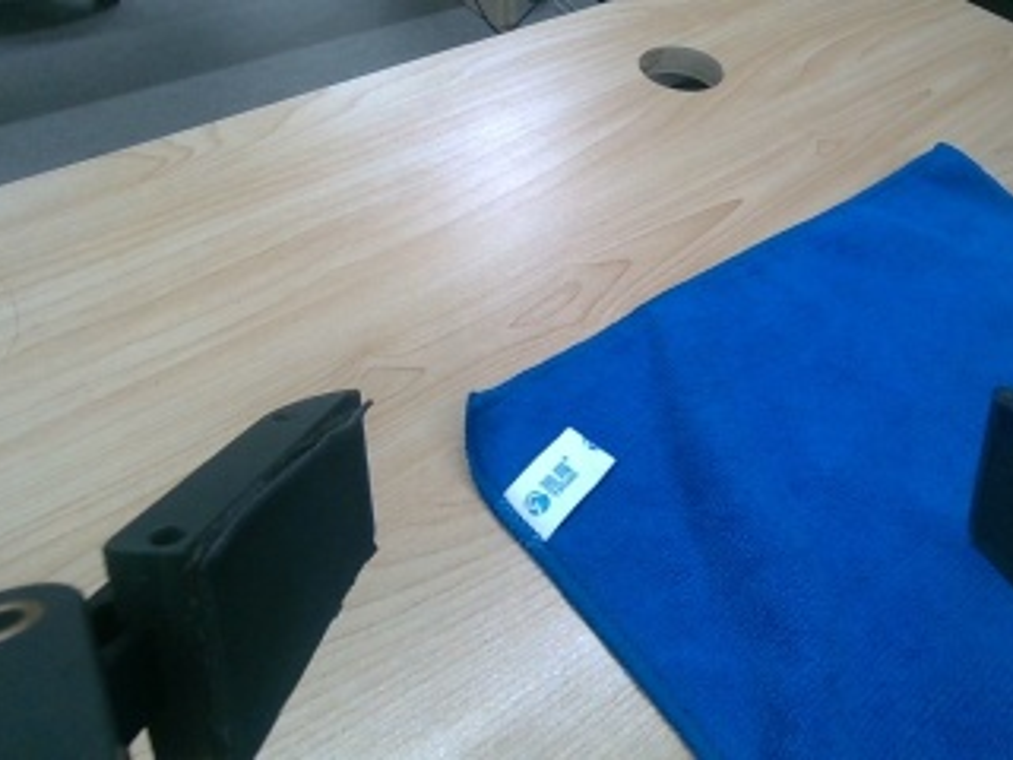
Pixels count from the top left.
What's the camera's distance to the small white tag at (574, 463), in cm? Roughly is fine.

23 cm

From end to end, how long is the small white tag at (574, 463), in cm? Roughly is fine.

3 cm

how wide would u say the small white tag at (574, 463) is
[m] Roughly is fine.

0.02 m

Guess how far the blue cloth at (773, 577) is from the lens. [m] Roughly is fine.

0.21 m

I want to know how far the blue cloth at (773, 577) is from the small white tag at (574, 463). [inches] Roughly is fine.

3 in

